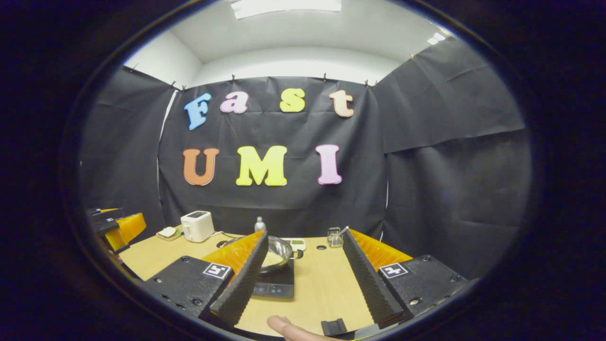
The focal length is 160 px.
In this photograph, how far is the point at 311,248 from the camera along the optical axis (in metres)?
0.71

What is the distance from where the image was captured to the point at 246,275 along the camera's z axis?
73 mm

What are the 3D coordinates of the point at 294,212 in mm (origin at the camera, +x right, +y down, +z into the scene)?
(-66, 298, 1007)

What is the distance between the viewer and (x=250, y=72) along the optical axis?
1206 mm

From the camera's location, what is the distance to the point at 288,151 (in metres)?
1.05

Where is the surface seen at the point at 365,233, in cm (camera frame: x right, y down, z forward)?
(45.8, 50.6, 99.9)

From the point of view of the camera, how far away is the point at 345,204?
1.02 m

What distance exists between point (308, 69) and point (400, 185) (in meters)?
1.42

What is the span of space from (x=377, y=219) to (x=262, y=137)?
1.10 meters

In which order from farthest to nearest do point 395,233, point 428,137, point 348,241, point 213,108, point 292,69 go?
point 292,69, point 213,108, point 395,233, point 428,137, point 348,241

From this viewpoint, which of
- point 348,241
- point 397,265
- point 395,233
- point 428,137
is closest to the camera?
point 397,265

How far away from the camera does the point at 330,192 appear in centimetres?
102.5

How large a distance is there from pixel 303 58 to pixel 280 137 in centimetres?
128.5

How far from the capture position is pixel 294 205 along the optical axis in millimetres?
1010

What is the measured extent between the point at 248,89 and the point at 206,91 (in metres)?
0.46

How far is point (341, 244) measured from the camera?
0.71 m

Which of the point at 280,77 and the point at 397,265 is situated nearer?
the point at 397,265

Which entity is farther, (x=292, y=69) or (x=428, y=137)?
(x=292, y=69)

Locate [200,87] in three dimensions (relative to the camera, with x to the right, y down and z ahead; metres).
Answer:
(-1.046, -0.993, 1.010)

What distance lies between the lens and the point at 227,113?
3.356ft

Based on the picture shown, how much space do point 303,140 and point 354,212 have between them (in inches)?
27.09

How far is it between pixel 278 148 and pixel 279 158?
9.1 centimetres

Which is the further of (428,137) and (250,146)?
(250,146)
